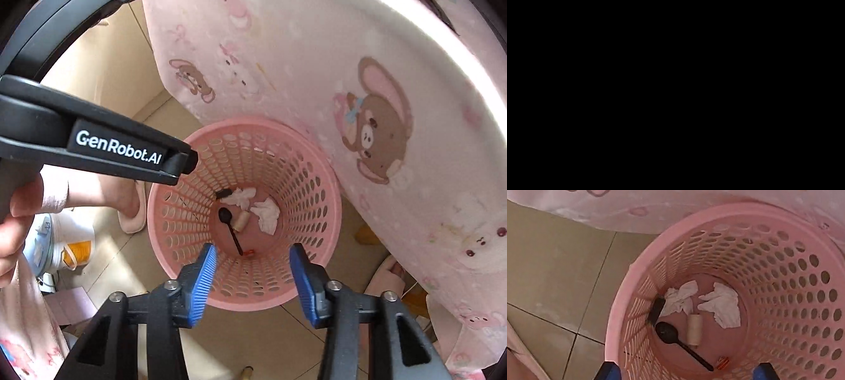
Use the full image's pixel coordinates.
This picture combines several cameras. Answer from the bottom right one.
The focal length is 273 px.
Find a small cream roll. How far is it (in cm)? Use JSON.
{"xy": [695, 330], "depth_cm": 41.6}
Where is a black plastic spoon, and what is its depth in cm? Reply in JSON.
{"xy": [673, 338], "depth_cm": 41.7}
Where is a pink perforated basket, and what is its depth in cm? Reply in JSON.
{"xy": [799, 284], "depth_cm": 29.7}
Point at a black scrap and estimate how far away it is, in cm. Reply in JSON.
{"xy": [657, 308], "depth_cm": 40.3}
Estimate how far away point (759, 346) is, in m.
0.402
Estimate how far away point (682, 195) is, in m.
0.223
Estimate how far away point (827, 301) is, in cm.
26.5
